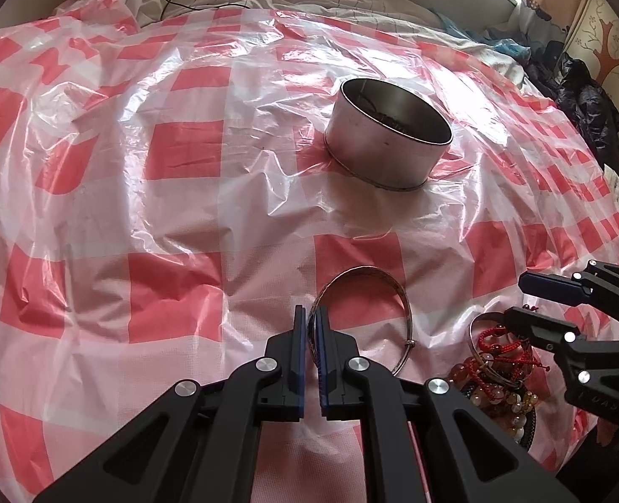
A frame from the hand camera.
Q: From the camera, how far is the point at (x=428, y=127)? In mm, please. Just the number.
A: 199
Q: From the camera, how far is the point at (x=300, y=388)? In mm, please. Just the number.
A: 72
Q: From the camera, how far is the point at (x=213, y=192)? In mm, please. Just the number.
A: 153
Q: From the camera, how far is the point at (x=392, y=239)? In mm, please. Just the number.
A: 159
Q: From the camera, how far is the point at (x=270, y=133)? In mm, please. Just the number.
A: 185
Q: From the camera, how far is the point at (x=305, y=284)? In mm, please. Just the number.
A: 141
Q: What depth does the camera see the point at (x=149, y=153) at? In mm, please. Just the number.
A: 150
